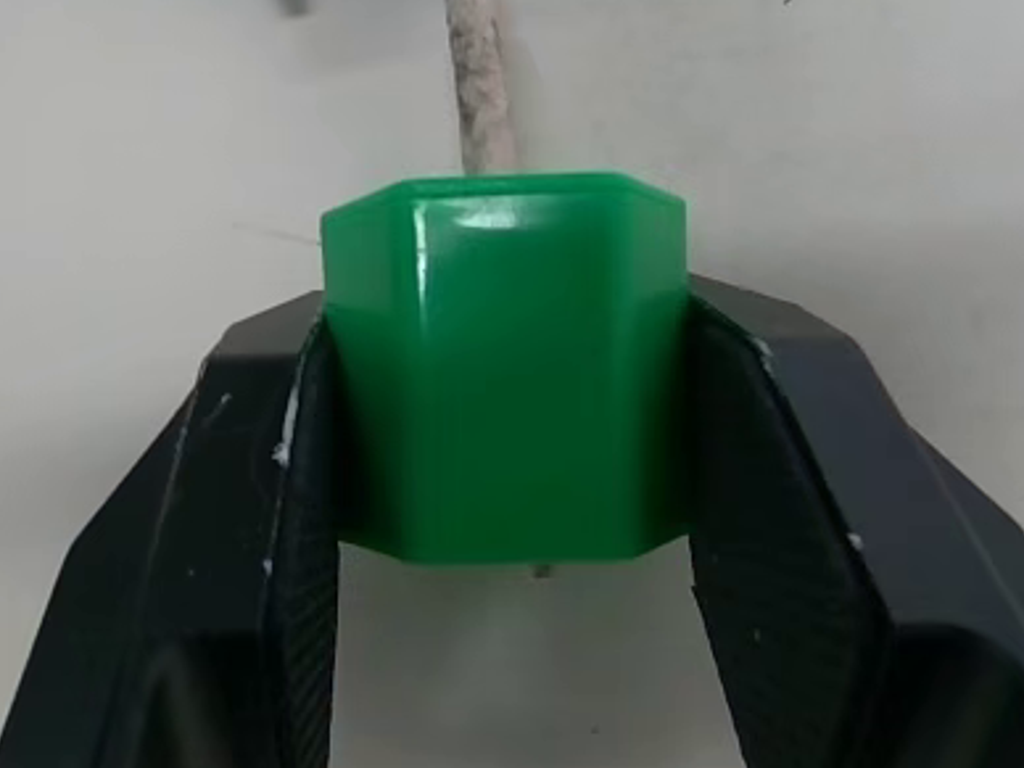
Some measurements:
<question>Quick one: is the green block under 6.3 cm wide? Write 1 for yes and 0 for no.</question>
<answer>1</answer>
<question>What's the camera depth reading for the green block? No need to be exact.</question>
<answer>Estimated at 8 cm.</answer>
